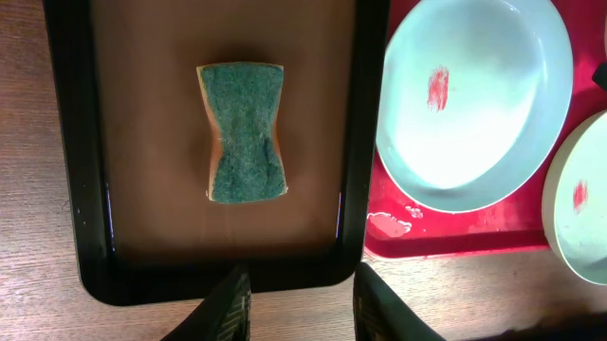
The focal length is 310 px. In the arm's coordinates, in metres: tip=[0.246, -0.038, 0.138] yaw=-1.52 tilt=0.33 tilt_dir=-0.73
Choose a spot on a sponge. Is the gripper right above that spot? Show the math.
Sponge: pixel (245, 134)
Going straight down, the gripper lands at: (262, 184)
Error right in the image ≈ -0.010 m
Error up in the image ≈ 0.034 m
Image right, in the arm's axes = (cos(yaw), sin(yaw)) = (cos(-1.52), sin(-1.52)) = (0.051, -0.999)
Image up, in the arm's axes = (-sin(yaw), cos(yaw)) = (0.999, 0.051)
Move = error right × image right + error up × image up = -0.010 × (0.051, -0.999) + 0.034 × (0.999, 0.051) = (0.033, 0.012) m
Goal = tip + move = (0.246, -0.038) + (0.033, 0.012) = (0.279, -0.026) m
Length of the move = √(0.033² + 0.012²) = 0.035 m
Lined up (within 0.02 m)? 0.035 ≥ 0.02, so no
